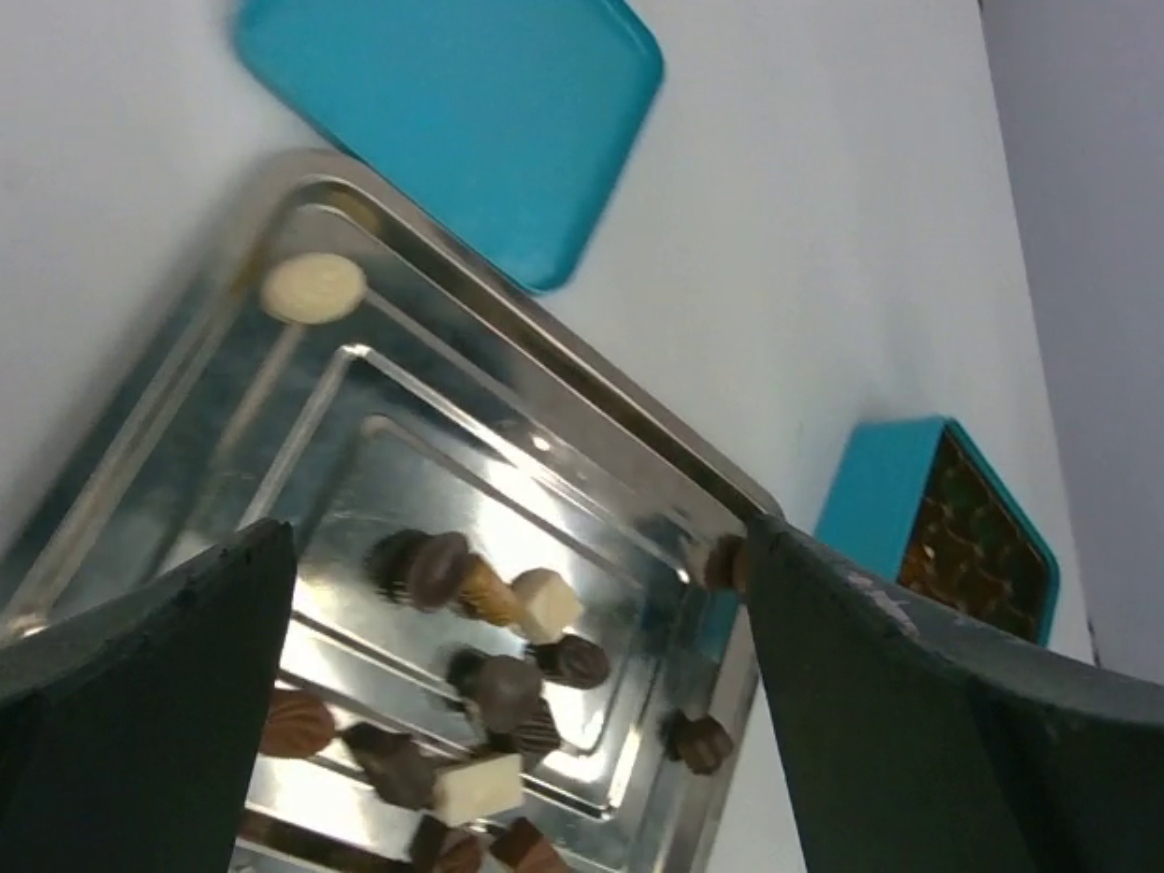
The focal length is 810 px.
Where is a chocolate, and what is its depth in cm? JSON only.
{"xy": [301, 728], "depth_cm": 28.9}
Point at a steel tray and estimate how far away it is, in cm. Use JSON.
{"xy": [428, 415], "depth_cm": 35.3}
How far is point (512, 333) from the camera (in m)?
0.38
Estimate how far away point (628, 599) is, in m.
0.41
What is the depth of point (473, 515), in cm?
36.0
